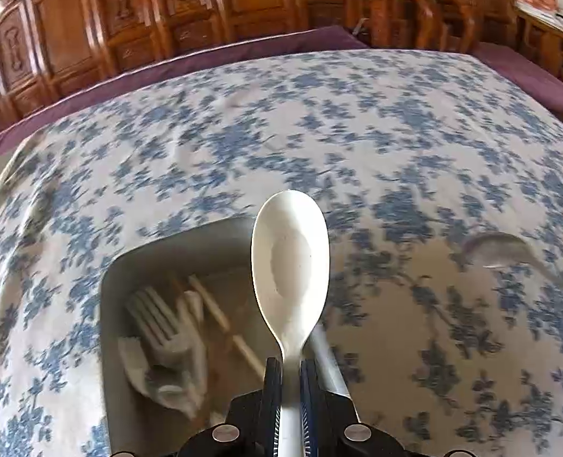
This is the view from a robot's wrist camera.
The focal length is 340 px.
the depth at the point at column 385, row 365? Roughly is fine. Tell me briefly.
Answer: I'd say 194 millimeters.
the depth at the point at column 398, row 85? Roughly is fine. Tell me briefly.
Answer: Maybe 472 millimeters.
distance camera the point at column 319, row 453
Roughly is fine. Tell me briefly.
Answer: Around 67 millimeters.
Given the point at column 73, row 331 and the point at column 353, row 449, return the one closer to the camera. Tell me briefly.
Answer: the point at column 353, row 449
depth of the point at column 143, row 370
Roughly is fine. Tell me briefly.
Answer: The depth is 191 millimeters.
